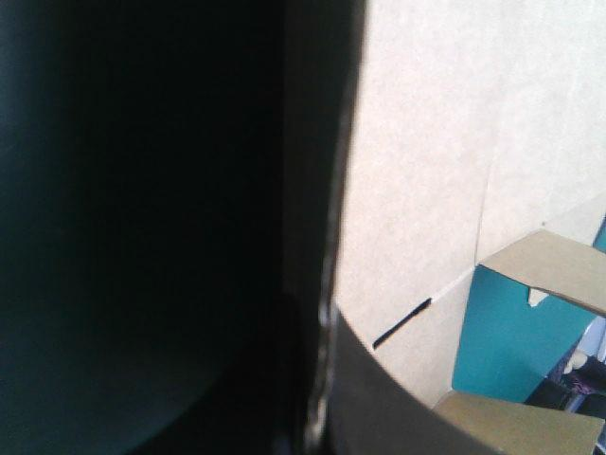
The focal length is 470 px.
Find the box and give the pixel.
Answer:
[516,332]

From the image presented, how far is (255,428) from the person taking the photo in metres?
0.063

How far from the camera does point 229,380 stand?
7.8 centimetres

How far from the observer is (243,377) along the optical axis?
7.9cm

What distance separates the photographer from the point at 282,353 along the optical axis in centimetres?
8.7

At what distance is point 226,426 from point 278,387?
13mm

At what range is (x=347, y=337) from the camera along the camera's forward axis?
0.092m

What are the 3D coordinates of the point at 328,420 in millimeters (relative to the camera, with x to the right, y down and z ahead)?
(4, 31, 67)

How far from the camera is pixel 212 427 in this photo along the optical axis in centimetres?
6.4

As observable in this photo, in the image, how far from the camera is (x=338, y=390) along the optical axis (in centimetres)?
7.5

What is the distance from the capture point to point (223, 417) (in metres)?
0.067

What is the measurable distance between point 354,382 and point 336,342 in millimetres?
14

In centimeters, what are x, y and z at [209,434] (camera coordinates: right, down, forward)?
(-1.2, 3.0, 6.2)
